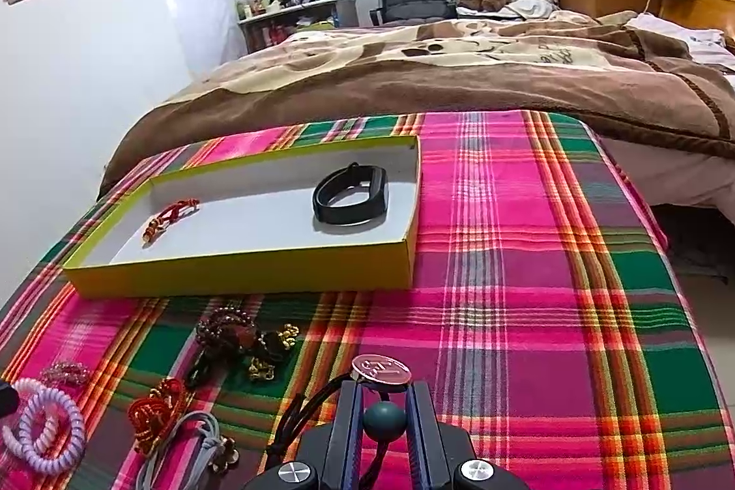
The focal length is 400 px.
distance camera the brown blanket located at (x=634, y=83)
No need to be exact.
25 inches, roughly.

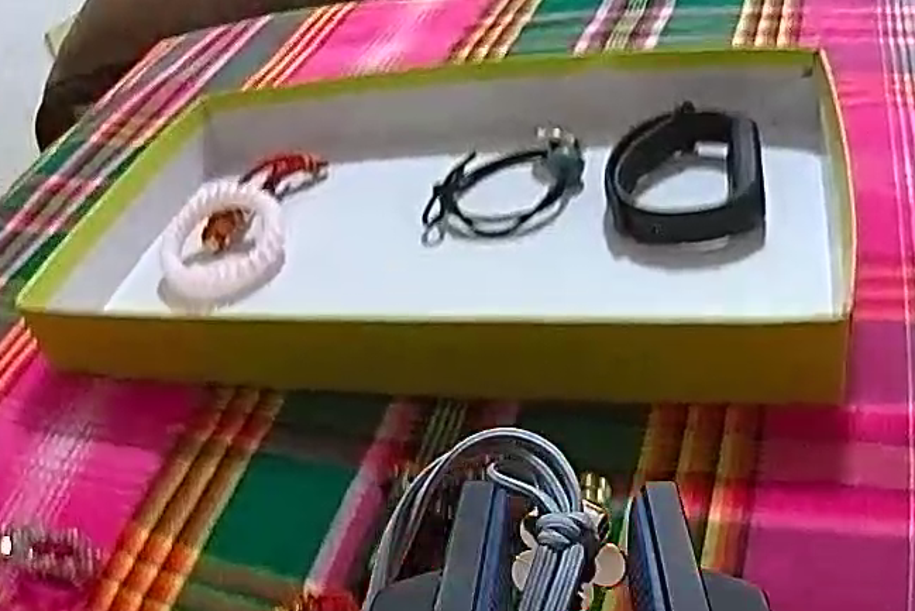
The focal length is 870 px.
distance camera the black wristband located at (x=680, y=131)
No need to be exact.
12 inches, roughly.

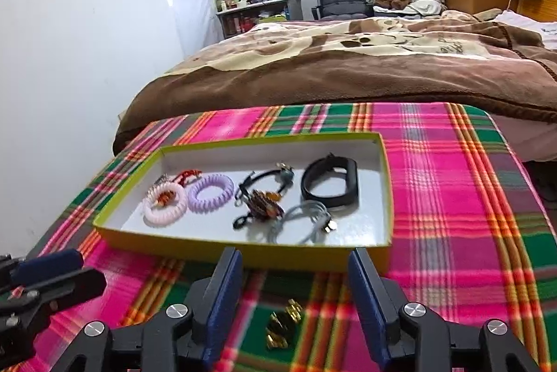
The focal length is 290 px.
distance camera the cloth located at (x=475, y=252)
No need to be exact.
7 inches, roughly.

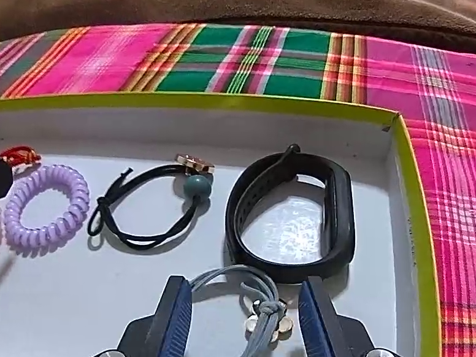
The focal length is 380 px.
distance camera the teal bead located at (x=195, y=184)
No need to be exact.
7 inches, roughly.

